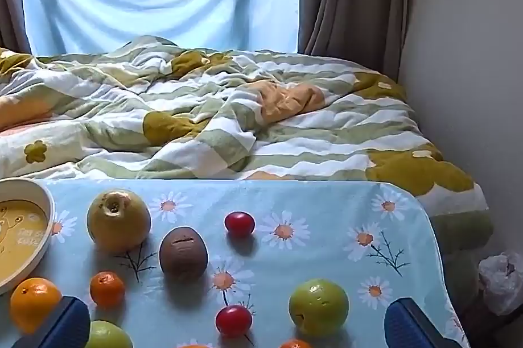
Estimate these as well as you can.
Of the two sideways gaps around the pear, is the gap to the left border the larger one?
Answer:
No
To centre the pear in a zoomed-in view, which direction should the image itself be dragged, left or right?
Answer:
Right
